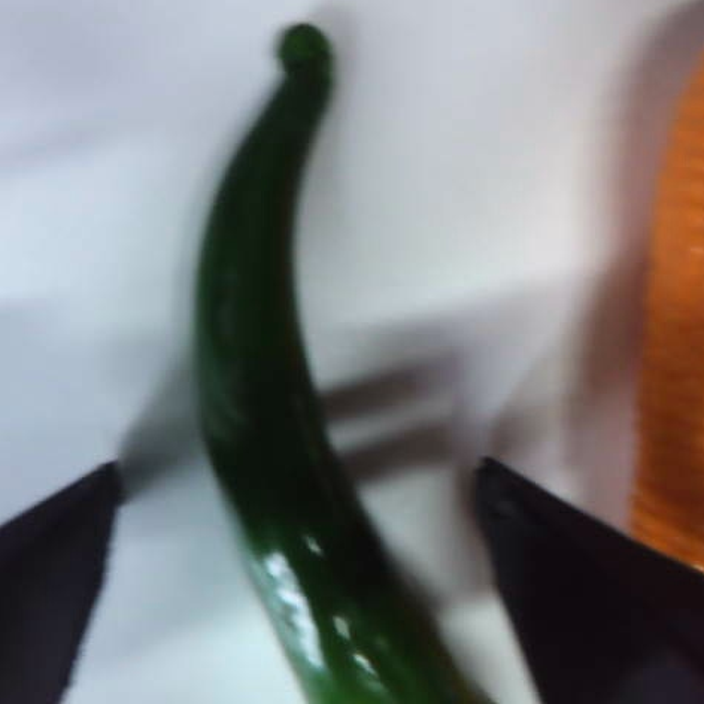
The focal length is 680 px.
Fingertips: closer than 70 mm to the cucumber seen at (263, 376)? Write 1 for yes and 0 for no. 1
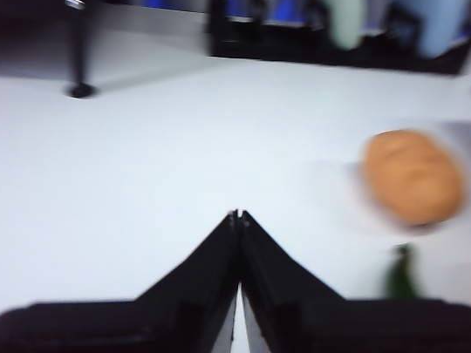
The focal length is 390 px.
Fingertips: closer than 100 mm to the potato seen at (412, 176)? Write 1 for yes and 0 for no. 0
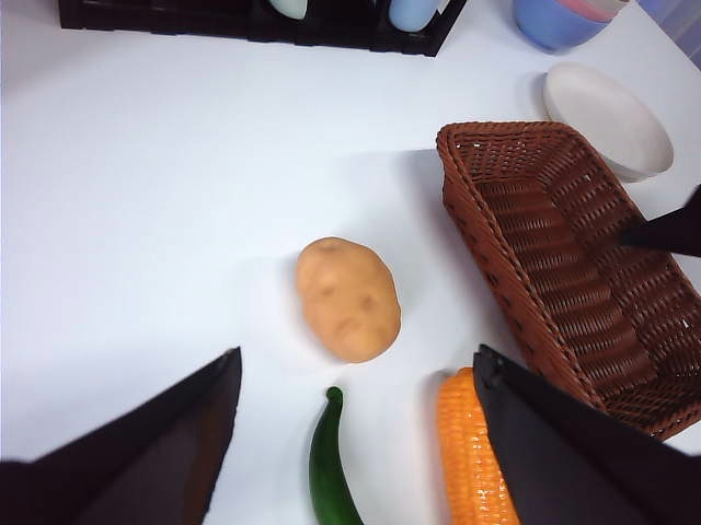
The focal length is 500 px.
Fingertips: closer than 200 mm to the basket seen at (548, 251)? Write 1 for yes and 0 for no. 0
